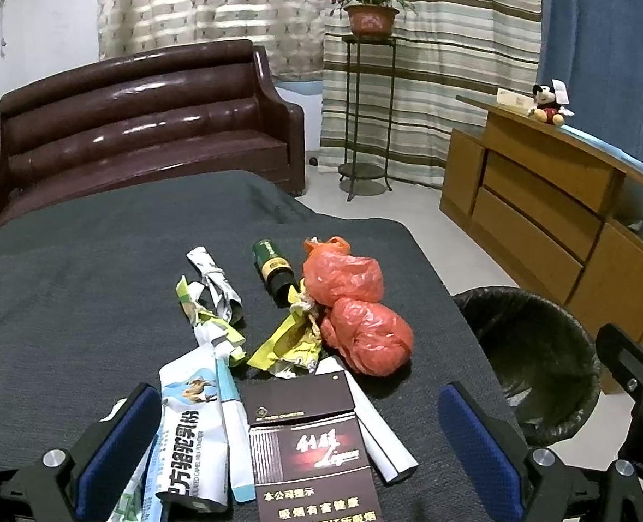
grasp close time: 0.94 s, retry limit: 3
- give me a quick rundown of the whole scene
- A dark cloth-covered surface holds a pile of crumpled wrappers, a dark bottle, tied red plastic bags and a printed brown box, with gripper jaws at the lower edges. A black-lined bin stands to the right, next to a wooden cabinet. Behind are a dark brown leather-look sofa, a plant stand and striped curtains.
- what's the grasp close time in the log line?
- The grasp close time is 0.94 s.
- How far does the camera sit from the spot at pixel <183, 149>, in feet?
- 5 feet
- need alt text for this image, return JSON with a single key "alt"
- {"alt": "Gripper view of assorted packaging and tied red bags on a dark cloth, with a lined bin and a sofa in the room"}
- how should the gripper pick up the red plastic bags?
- Gently, by the knotted top.
- What distance is the spot at pixel <461, 131> from the camera at, in feet?
- 5 feet
- So how far is the point at <380, 432> from the spot at pixel <183, 149>, in feet?
- 6 feet
